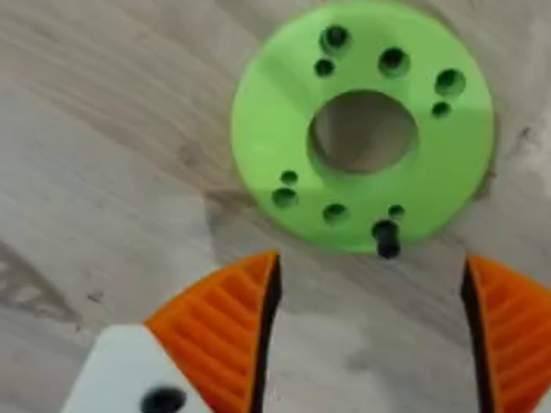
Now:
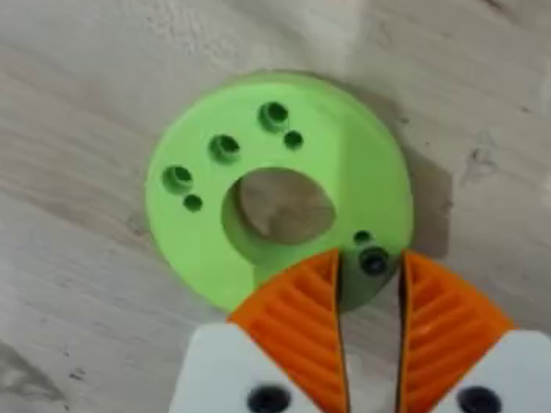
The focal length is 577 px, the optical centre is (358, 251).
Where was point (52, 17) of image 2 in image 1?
out of view
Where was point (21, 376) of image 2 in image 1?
[36, 293]
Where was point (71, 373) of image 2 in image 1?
[89, 294]
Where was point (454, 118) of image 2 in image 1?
[515, 95]
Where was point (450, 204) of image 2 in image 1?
[492, 174]
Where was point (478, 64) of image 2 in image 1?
[547, 48]
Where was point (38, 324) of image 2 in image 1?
[65, 243]
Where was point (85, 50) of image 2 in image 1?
out of view
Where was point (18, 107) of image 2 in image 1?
[88, 18]
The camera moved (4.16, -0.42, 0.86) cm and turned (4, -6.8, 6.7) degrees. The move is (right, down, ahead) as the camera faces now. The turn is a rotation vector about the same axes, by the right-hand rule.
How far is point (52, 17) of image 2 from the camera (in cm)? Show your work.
Same point in image 1: out of view, so can't triangulate
Depth ≈ 17.9 cm
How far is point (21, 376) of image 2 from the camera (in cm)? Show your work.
Same point in image 1: (36, 293)
Lens distortion: small
With the camera's turn undone = (36, 293) rotated by (-4, 6.8, -6.7) degrees = (127, 362)
Disparity in x = 127 - 21 = 106 px
Pixels from centre = 127 - 358 = -231 px
Depth = (focal length * move right - pixels from centre * move ahead) / disparity = (577 * 4.16 - (-231) * 0.86) / 106 = (2400.32 - (-198.66)) / 106 = 2598.98 / 106 = 24.5 cm
